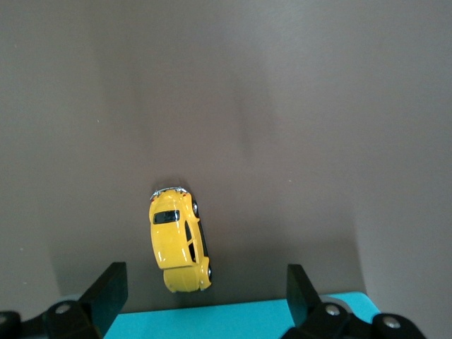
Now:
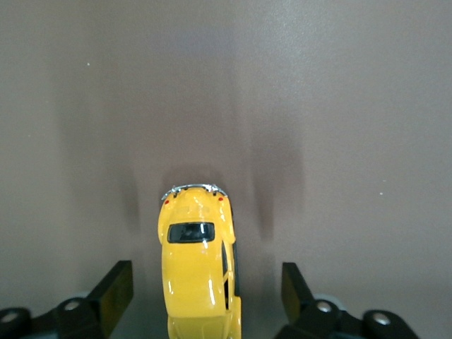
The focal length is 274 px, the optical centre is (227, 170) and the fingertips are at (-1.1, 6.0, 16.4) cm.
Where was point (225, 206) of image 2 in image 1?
[188, 199]
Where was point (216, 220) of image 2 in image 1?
[181, 208]
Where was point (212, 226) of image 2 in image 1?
[178, 212]
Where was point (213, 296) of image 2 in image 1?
[184, 253]
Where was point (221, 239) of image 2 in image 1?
[184, 219]
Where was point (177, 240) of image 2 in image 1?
[159, 222]
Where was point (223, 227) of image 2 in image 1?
[187, 212]
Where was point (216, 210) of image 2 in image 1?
[181, 202]
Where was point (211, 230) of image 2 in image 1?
[178, 214]
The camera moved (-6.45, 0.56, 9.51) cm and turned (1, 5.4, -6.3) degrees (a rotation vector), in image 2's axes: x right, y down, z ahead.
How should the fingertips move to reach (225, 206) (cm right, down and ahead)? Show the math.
Match in image 1: (188, 199)
Lens distortion: small
Corrected for the turn = (188, 199) rotated by (-1, -5.4, 6.3) degrees = (158, 198)
Shift in x = 158 − 225 = -67 px
Pixels from centre = 158 − 227 = -69 px
Depth = (focal length × move right − pixels from centre × move ahead) / shift = (274 × (-6.45) − (-69) × 9.51) / (-67) = (-1767.3 − (-656.19)) / (-67) = -1111.11 / (-67) = 16.6 cm
Right of the camera = (x − centre x) × depth / focal length = (225 − 227) × 16.6 / 274 = -0.1 cm
Down from the camera = (y − centre y) × depth / focal length = (206 − 170) × 16.6 / 274 = 2.2 cm
From the fingertips = (right, down, depth) − fingertips = (-0.1, 2.2, 16.6) − (-1.1, 6.0, 16.4) = (1.0, -3.8, 0.2) cm
Would closing now pinch that exact spot? no
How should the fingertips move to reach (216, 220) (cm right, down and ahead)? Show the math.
Match in image 1: (181, 208)
Lens distortion: small
Corrected for the turn = (181, 208) rotated by (-1, -5.4, 6.3) degrees = (150, 207)
Shift in x = 150 − 216 = -66 px
Pixels from centre = 150 − 227 = -77 px
Depth = (focal length × move right − pixels from centre × move ahead) / shift = (274 × (-6.45) − (-77) × 9.51) / (-66) = (-1767.3 − (-732.27)) / (-66) = -1035.03 / (-66) = 15.7 cm
Right of the camera = (x − centre x) × depth / focal length = (216 − 227) × 15.7 / 274 = -0.6 cm
Down from the camera = (y − centre y) × depth / focal length = (220 − 170) × 15.7 / 274 = 2.9 cm
From the fingertips = (right, down, depth) − fingertips = (-0.6, 2.9, 15.7) − (-1.1, 6.0, 16.4) = (0.5, -3.1, -0.7) cm
Would closing now pinch that exact spot? no
